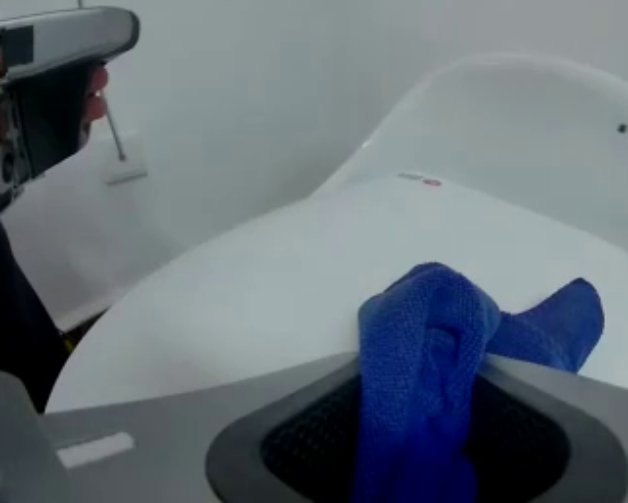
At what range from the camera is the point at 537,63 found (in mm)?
235

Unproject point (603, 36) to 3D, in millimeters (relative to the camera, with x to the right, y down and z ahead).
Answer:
(488, -384, 265)

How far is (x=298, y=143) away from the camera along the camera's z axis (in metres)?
0.876

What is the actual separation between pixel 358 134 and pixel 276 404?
0.874m

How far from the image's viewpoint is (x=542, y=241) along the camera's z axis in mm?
211

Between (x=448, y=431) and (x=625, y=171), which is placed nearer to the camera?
(x=448, y=431)

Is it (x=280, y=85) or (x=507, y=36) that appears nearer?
(x=507, y=36)

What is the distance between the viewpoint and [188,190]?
29.40 inches

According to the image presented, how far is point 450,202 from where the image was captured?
271 mm

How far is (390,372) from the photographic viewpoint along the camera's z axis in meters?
0.088

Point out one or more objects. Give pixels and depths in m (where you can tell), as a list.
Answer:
- cloth (423, 441): 0.082 m
- lid (265, 267)

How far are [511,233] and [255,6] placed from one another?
760 millimetres

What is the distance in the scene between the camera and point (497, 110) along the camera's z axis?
0.284 metres

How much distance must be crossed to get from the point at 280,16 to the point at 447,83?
0.565 meters

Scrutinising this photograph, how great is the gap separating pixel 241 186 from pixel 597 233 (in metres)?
0.808

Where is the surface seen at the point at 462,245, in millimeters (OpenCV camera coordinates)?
(120, -2, 223)

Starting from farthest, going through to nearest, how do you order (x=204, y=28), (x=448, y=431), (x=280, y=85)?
1. (x=280, y=85)
2. (x=204, y=28)
3. (x=448, y=431)

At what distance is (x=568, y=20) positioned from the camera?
30.1 centimetres
